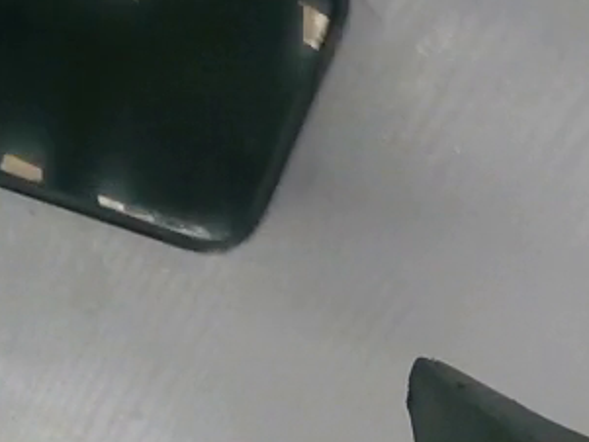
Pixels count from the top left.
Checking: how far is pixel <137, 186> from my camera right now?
0.182 metres
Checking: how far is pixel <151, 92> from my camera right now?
0.174 metres
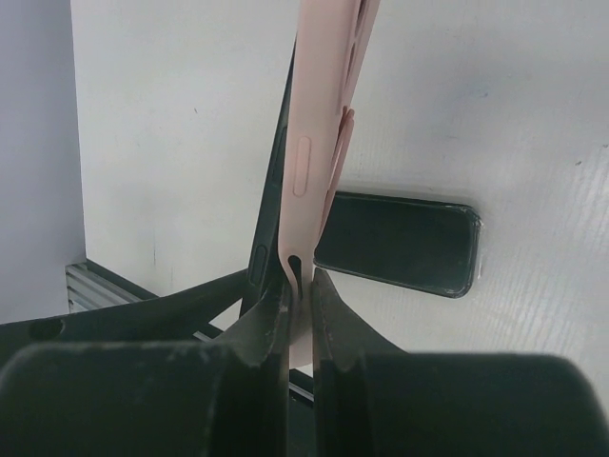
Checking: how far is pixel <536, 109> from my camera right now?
0.254 metres
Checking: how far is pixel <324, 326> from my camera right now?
0.088 metres
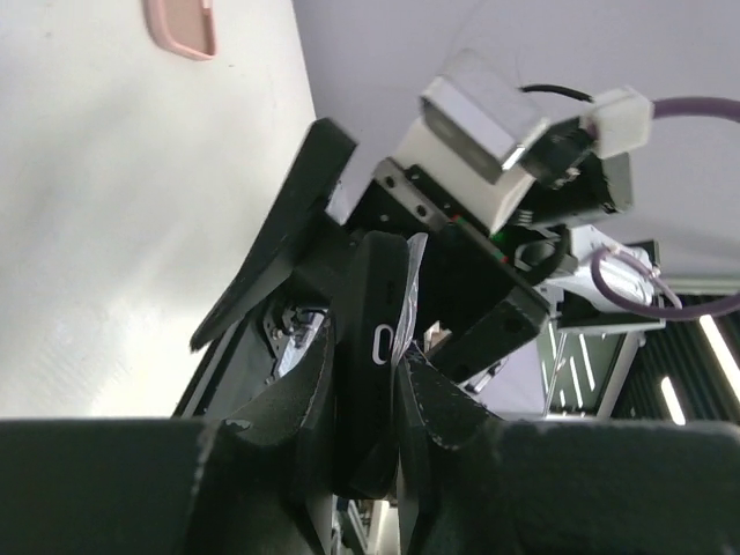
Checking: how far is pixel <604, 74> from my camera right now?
0.638 metres
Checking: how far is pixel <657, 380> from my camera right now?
3.914 metres
